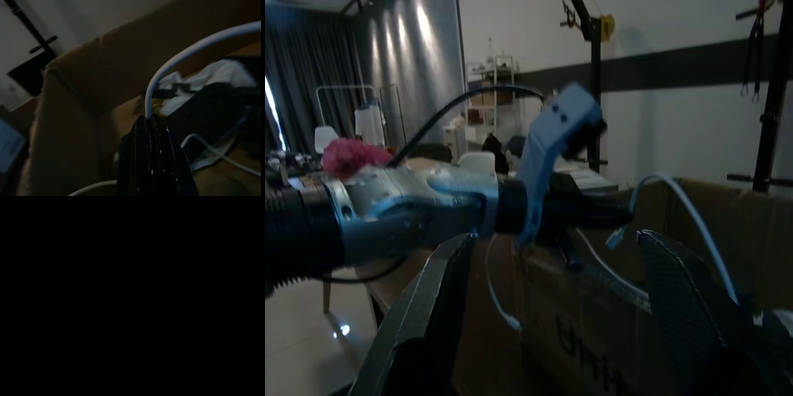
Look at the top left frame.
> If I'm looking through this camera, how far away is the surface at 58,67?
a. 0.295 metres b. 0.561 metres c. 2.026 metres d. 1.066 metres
a.
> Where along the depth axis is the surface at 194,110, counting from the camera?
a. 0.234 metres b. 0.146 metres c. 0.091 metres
a.
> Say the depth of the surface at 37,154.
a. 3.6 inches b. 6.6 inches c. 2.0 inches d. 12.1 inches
b.
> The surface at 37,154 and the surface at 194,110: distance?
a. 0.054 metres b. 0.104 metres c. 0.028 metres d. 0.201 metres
d.
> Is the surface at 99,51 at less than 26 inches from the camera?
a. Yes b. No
a.
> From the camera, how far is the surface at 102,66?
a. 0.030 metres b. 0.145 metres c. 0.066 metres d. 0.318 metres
d.
